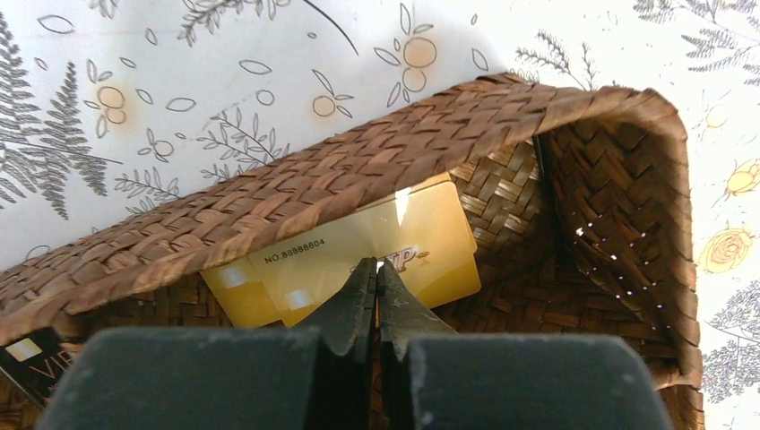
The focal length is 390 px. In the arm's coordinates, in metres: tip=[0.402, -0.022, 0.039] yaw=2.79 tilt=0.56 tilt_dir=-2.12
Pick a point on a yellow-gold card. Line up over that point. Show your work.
Yellow-gold card: pixel (410, 228)
Spot straight below the gripper: (369, 242)
Offset right in the picture ≈ 0.014 m
Offset up in the picture ≈ 0.015 m
Picture right, in the arm's axes = (cos(yaw), sin(yaw)) = (cos(2.79), sin(2.79)) = (-0.939, 0.344)
Picture up, in the arm's axes = (-sin(yaw), cos(yaw)) = (-0.344, -0.939)
Move = offset right · picture right + offset up · picture up = 0.014 · (-0.939, 0.344) + 0.015 · (-0.344, -0.939) = (-0.018, -0.009) m
Target = tip + move = (0.402, -0.022) + (-0.018, -0.009) = (0.384, -0.031) m
Length of the move = √((-0.018)² + (-0.009)²) = 0.02012 m
Lined up before the move (within 0.02 m)? 0.02012 ≥ 0.02, so no
